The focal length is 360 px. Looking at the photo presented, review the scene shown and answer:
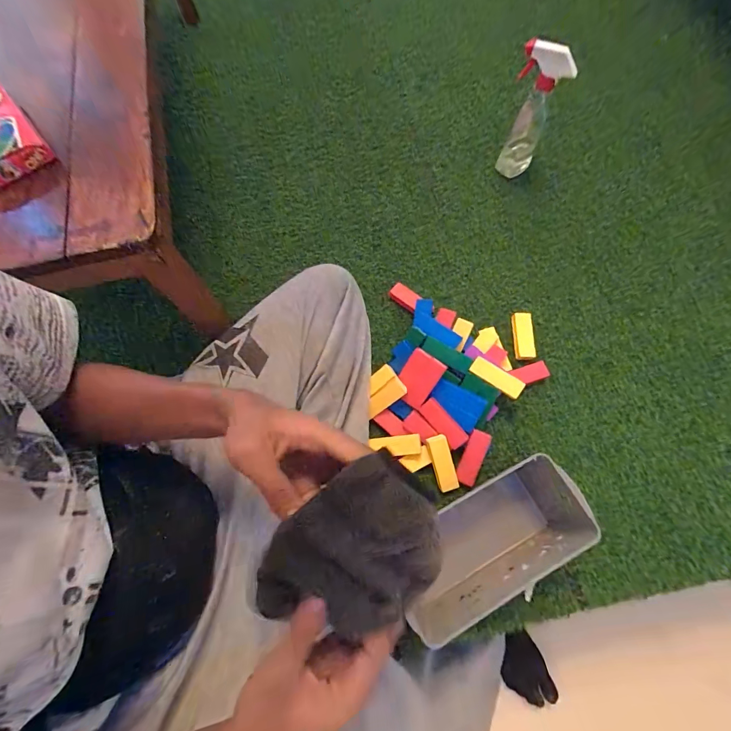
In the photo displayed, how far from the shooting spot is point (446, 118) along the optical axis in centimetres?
86.3

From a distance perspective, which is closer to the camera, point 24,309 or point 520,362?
point 24,309

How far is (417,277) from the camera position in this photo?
712 mm

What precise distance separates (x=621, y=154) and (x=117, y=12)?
99.4 cm

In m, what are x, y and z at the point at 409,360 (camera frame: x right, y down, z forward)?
(0.073, -0.008, 0.587)

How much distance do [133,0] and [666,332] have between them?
1.032m

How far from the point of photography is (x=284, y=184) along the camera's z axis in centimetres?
79.1

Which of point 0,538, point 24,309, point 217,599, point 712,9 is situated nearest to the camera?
point 0,538

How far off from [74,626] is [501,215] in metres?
0.884

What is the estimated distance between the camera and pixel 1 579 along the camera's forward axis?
22.8 centimetres

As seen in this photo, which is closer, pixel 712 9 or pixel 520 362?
pixel 520 362

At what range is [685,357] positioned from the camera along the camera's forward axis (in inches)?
25.62

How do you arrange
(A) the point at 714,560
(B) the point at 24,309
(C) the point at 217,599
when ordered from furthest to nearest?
(A) the point at 714,560 > (C) the point at 217,599 > (B) the point at 24,309

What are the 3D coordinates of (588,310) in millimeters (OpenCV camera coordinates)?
(427, -105, 684)

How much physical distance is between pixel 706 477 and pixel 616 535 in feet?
0.602

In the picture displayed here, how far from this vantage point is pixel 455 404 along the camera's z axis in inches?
23.54

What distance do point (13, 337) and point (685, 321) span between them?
0.972 metres

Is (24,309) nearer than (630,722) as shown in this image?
Yes

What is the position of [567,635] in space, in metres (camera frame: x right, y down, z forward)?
(0.469, 0.629, 0.832)

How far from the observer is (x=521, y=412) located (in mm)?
624

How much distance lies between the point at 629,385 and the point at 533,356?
17.6 centimetres

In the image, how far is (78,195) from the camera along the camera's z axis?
0.381 meters

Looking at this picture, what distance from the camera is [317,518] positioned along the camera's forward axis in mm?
223
